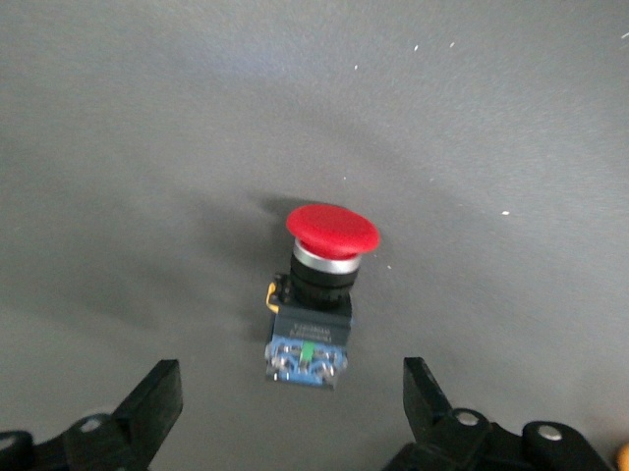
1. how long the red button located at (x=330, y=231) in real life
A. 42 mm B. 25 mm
A. 42 mm
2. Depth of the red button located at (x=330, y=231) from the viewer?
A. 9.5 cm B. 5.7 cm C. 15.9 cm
C. 15.9 cm
